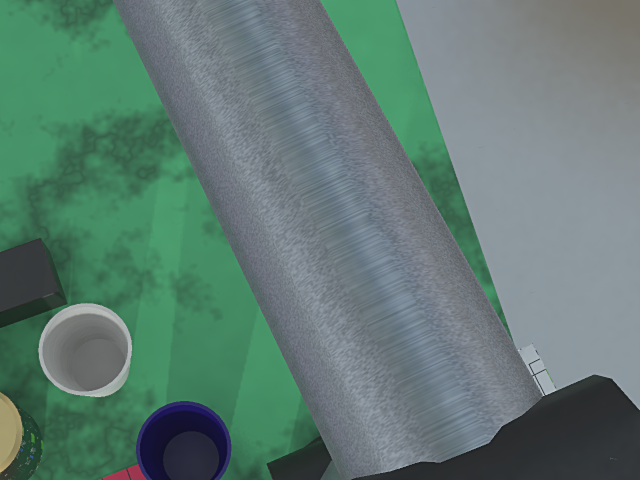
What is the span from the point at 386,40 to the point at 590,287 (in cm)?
67.0

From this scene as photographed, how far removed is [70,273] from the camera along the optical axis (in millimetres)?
1433

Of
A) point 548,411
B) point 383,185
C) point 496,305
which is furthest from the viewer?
point 496,305

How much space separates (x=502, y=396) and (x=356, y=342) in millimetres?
58

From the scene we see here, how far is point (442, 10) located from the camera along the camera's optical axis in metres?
2.13

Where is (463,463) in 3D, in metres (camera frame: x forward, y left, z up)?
(0.589, -0.051, -0.079)

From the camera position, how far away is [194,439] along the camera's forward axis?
54.97 inches

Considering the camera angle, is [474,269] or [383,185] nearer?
[383,185]

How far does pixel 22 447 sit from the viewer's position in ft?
4.28

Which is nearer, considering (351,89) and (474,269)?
(351,89)

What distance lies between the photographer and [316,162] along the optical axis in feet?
2.17

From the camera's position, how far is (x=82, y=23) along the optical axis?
1.49 meters

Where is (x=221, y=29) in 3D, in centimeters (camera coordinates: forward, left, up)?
(69.9, 4.1, 8.8)

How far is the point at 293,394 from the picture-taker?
141.0 centimetres

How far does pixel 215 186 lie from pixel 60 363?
0.72 meters

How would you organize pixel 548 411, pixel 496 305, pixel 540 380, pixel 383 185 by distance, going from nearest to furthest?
pixel 548 411
pixel 383 185
pixel 540 380
pixel 496 305

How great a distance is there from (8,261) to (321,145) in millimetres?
763

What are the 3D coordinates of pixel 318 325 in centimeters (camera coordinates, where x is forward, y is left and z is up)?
(63.6, 0.1, -3.2)

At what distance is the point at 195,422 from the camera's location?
1.37 meters

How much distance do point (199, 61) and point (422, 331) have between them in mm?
161

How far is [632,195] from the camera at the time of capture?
81.72 inches

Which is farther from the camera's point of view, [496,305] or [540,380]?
[496,305]

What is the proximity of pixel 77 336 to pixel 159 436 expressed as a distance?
0.11 metres
